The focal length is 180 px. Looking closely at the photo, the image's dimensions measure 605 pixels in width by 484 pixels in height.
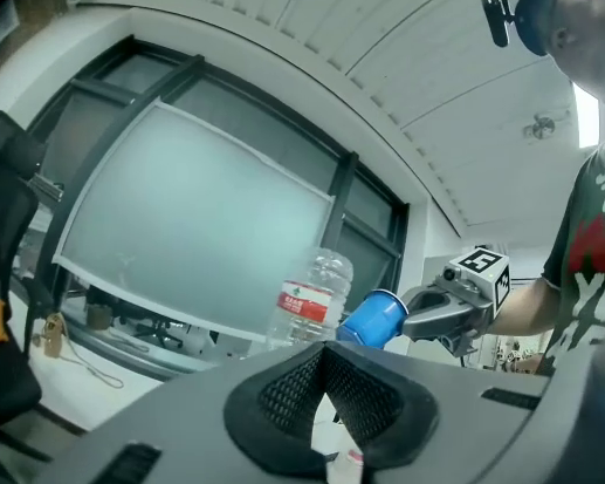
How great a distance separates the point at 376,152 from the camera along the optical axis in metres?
1.572

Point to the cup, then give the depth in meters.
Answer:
[373,317], 0.185 meters

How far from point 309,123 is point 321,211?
86.8 centimetres

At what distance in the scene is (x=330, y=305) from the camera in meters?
0.554

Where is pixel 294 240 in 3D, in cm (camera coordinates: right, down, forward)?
(-6.2, -1.0, 133.5)

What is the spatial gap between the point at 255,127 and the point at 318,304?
5.096 ft

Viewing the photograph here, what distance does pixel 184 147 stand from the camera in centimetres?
105.8

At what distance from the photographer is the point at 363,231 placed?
1.515 m

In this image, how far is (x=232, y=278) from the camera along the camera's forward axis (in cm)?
109.5

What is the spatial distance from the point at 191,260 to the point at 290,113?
148.1 cm

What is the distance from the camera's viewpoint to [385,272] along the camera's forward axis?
176.1 cm

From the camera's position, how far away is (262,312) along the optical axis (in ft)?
3.742

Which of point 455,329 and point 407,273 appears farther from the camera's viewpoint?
point 407,273

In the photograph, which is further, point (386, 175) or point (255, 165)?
point (386, 175)

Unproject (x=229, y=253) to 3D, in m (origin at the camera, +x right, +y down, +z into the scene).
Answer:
(-0.469, 0.070, 1.115)

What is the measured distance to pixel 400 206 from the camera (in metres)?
2.028

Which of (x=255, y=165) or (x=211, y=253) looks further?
(x=255, y=165)

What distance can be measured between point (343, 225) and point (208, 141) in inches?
48.90
